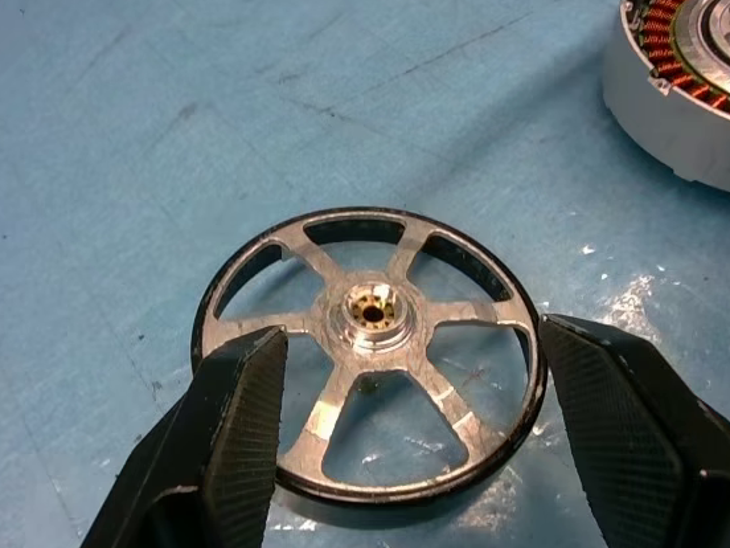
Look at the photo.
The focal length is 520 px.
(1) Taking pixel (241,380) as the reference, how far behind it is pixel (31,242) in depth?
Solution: Around 0.085 m.
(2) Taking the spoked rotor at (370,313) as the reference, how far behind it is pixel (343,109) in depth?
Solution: Around 0.049 m.
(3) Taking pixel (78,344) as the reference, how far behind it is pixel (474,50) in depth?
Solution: Around 0.041 m.
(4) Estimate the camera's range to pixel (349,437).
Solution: Around 0.127 m.
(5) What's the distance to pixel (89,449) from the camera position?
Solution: Around 0.133 m.
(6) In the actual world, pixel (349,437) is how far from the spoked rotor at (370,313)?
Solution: Around 0.031 m.
